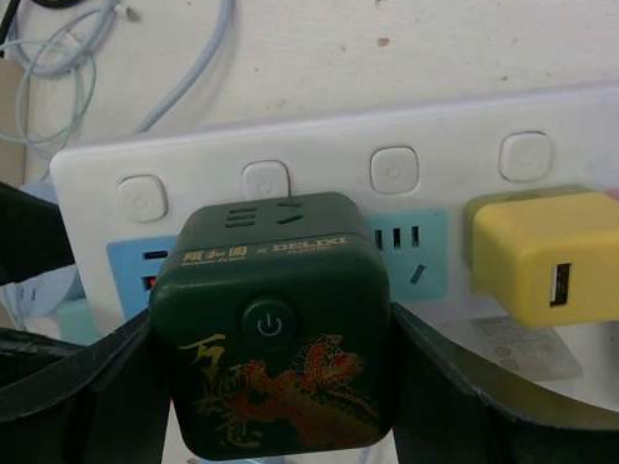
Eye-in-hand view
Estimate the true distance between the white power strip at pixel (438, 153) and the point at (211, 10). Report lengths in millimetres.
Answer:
approximately 247 mm
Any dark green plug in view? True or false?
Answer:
true
